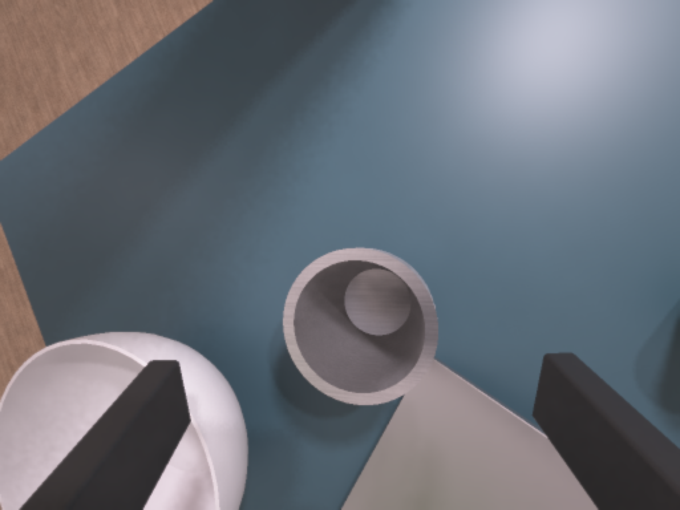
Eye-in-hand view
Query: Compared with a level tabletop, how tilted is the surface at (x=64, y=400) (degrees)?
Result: roughly 68 deg
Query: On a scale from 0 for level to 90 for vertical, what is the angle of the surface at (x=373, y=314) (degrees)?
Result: roughly 0 deg
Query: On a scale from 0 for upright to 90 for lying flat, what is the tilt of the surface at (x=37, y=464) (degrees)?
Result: roughly 10 deg
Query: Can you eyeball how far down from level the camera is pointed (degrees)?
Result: roughly 75 deg
